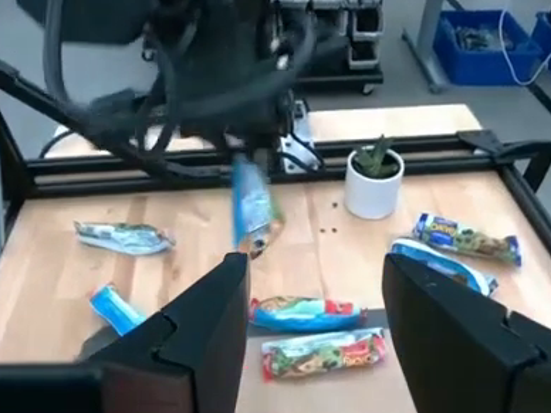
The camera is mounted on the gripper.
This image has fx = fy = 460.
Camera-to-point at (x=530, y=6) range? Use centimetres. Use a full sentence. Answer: The camera is separated from the point at (x=530, y=6) by 306.5 cm.
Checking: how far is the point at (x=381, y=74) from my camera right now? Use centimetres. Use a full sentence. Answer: The distance from the camera to the point at (x=381, y=74) is 230.8 cm.
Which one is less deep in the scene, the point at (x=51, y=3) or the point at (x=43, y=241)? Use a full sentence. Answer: Comparing how far the point at (x=51, y=3) and the point at (x=43, y=241) are from the camera, the nearer is the point at (x=51, y=3).
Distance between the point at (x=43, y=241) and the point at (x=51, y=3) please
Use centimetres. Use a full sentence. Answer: In the real scene, the point at (x=43, y=241) and the point at (x=51, y=3) are separated by 48.7 cm, point to point.
